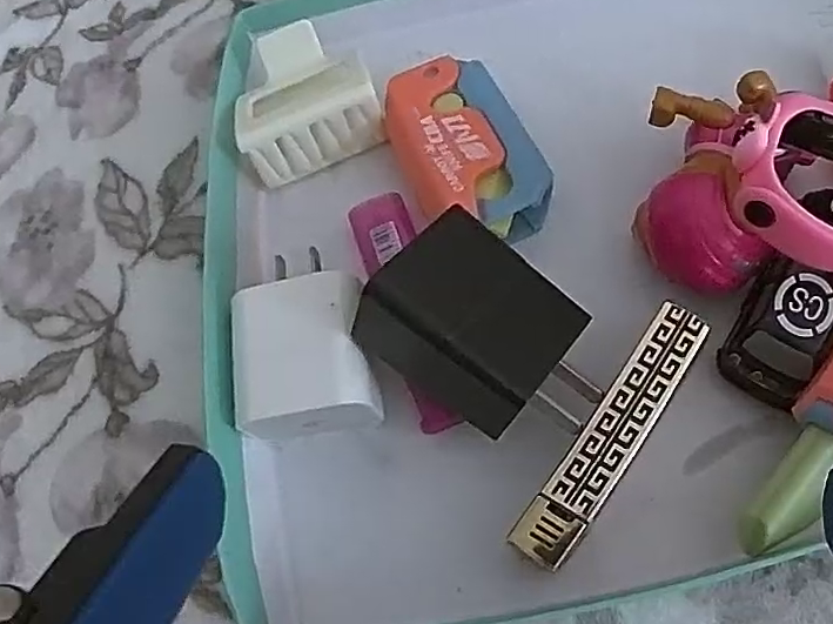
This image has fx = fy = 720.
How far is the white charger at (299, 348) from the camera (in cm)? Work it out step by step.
Actual size ≈ 4.7 cm
Edges: (289, 275), (312, 433)
Size in the image = sqrt((312 - 289)^2 + (433 - 275)^2) = 160 px
Depth = focal length * actual size / size in the image = 720 * 4.7 / 160 = 21.1 cm
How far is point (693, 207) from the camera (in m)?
0.195
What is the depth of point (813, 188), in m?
0.233
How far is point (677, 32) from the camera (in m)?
0.274
